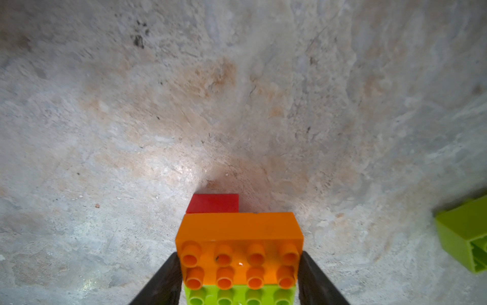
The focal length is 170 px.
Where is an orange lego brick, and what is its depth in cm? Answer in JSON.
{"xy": [234, 248], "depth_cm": 8.4}
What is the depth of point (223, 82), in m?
0.090
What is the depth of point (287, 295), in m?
0.089
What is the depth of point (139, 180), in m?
0.112
